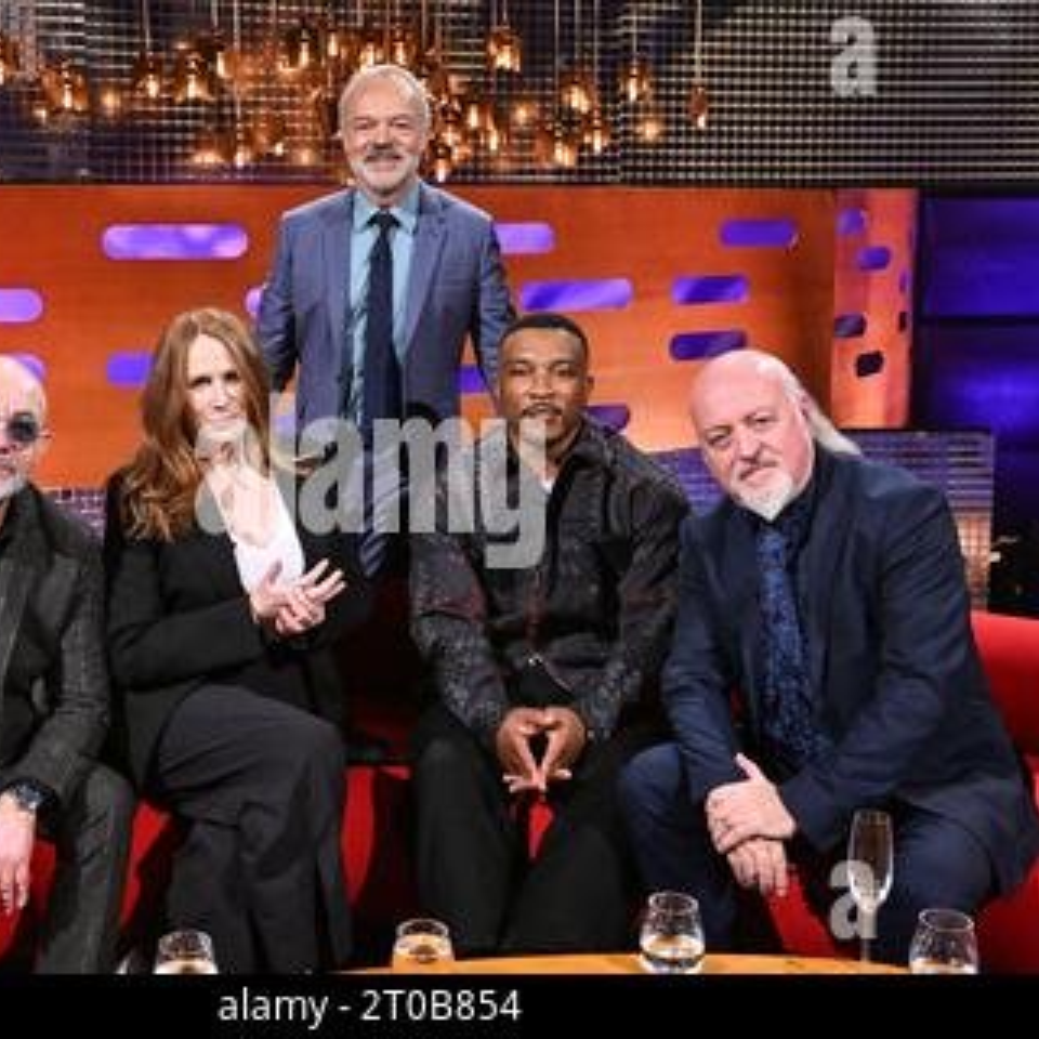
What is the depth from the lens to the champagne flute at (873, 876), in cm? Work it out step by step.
Edge pixels: (869, 810), (869, 960)
Actual size across the view ≈ 21.1 cm
Size in pixels = 960 − 810 = 150 px
Focal length ≈ 1650 px
Depth = focal length × actual size / size in pixels = 1650 × 21.1 / 150 = 232.1 cm
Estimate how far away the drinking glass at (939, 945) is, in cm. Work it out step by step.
Edge pixels: (909, 946), (978, 946)
Actual size across the view ≈ 8.6 cm
Size in pixels = 978 − 909 = 69 px
Depth = focal length × actual size / size in pixels = 1650 × 8.6 / 69 = 205.7 cm
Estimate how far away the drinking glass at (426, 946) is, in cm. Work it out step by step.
Edge pixels: (391, 952), (454, 952)
Actual size across the view ≈ 8.3 cm
Size in pixels = 454 − 391 = 63 px
Depth = focal length × actual size / size in pixels = 1650 × 8.3 / 63 = 217.4 cm
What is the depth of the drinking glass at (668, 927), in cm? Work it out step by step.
Edge pixels: (672, 891), (672, 973)
Actual size across the view ≈ 10.5 cm
Size in pixels = 973 − 891 = 82 px
Depth = focal length × actual size / size in pixels = 1650 × 10.5 / 82 = 211.3 cm
